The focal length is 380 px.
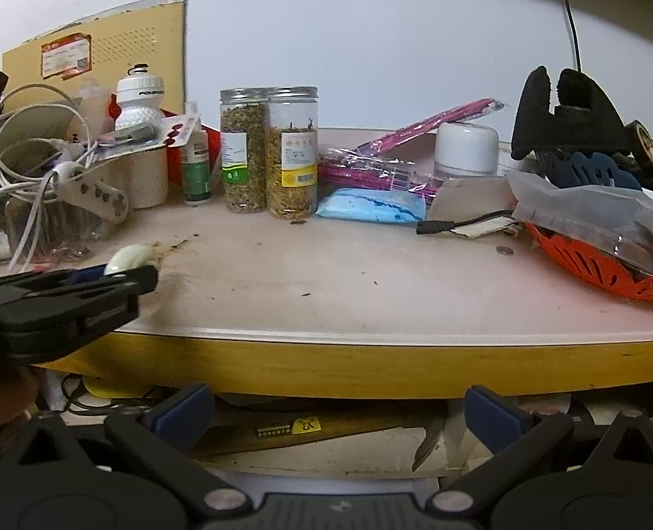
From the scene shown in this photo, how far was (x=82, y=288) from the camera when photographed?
171 mm

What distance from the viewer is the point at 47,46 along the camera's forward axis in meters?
0.460

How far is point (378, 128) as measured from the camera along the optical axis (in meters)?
0.567

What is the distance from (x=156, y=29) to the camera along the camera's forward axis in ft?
1.612

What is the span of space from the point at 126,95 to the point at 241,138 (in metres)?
0.181

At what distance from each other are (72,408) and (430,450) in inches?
15.98

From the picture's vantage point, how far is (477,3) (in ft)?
1.541

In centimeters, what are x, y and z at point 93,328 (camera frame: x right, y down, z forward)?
(-10.7, 2.7, 15.3)

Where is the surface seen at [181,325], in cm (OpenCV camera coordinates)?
(-9.6, 3.9, 24.3)

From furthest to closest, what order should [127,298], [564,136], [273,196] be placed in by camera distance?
[273,196]
[564,136]
[127,298]

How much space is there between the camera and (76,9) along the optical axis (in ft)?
1.553

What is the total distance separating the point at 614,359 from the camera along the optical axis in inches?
9.35

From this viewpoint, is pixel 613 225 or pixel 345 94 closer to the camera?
pixel 613 225

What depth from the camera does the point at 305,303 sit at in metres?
0.269

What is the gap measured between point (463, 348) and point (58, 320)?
0.746 feet

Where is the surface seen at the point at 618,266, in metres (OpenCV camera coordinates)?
(0.224, -0.003, 0.238)

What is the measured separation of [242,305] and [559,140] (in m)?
0.310

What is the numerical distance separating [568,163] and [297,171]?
27.4 cm

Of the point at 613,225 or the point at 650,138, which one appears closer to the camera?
the point at 613,225

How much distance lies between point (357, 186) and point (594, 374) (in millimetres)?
341

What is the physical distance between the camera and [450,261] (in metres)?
0.335

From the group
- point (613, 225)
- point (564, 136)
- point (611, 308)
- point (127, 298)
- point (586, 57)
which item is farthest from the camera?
point (586, 57)

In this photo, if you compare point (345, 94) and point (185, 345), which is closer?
point (185, 345)
